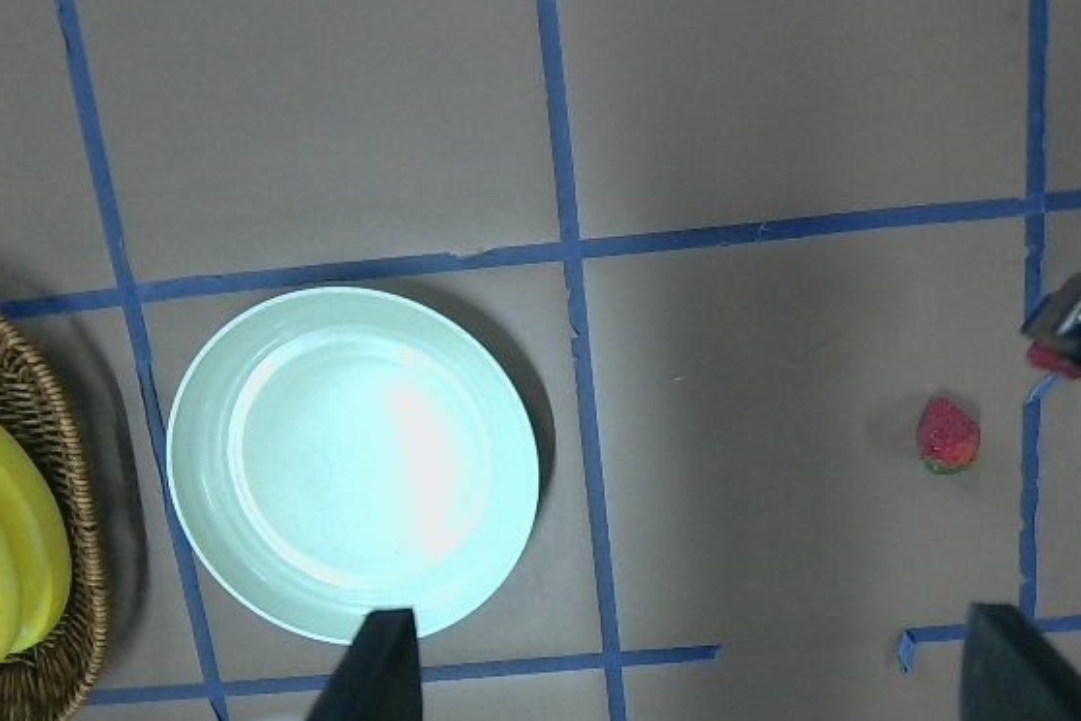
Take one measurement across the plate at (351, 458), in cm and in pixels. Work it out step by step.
Physical size: about 19.6 cm
Opposite edges: (167, 465), (537, 465)
Size in pixels = 537 - 167 = 370 px
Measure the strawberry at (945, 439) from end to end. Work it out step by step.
Physical size: about 3.3 cm
Opposite edges: (921, 420), (972, 461)
Size in pixels = sqrt((972 - 921)^2 + (461 - 420)^2) = 65 px
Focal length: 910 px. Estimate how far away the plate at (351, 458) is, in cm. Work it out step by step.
Distance = focal length * physical size / size in pixels = 910 * 19.6 / 370 = 48.2 cm
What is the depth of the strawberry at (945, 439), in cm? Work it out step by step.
Distance = focal length * physical size / size in pixels = 910 * 3.3 / 65 = 46.2 cm
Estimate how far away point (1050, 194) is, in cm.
46.1
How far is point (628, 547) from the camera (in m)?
0.510
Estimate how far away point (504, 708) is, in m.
0.535
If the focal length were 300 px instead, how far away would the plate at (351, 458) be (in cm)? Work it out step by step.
Distance = focal length * physical size / size in pixels = 300 * 19.6 / 370 = 15.9 cm
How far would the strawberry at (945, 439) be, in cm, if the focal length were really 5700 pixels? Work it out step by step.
Distance = focal length * physical size / size in pixels = 5700 * 3.3 / 65 = 289.4 cm
